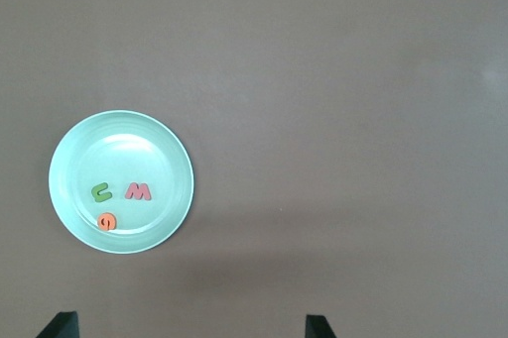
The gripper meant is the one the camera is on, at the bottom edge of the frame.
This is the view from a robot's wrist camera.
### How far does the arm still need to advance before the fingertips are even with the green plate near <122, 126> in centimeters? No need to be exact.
~39 cm

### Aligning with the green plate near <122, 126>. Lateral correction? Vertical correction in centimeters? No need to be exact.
left 12 cm, up 9 cm

